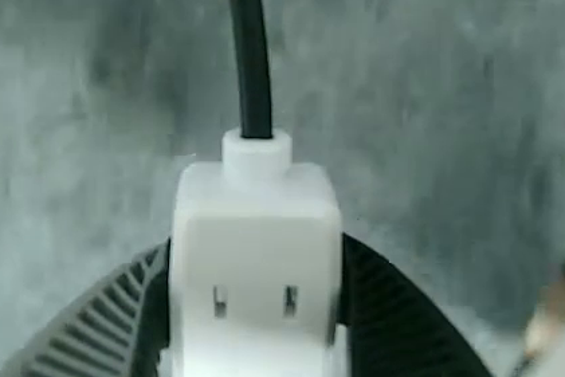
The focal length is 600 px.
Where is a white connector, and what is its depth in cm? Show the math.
Position in the image: (255, 246)
Endpoints: (169, 280), (340, 280)
Span in the image = 340 - 169 = 171 px
Physical span: about 3.0 cm
Depth = focal length * physical span / span in the image = 600 * 3.0 / 171 = 10.5 cm
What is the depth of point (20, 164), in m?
0.19
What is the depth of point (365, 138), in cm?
18.6
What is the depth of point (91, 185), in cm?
19.1
